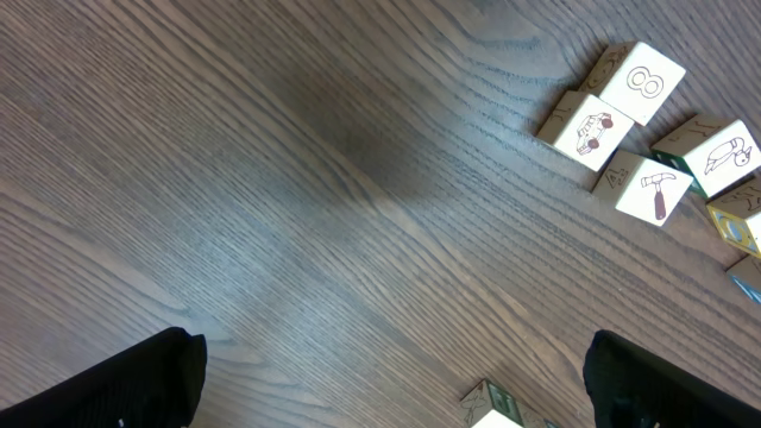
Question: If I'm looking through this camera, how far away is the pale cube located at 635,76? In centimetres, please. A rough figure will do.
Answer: about 19 centimetres

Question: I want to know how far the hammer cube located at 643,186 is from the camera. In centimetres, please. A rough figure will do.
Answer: about 21 centimetres

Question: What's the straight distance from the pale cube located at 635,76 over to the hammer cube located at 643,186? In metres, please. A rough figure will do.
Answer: about 0.06 metres

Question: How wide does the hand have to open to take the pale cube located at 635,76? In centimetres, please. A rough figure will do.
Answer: about 4 centimetres

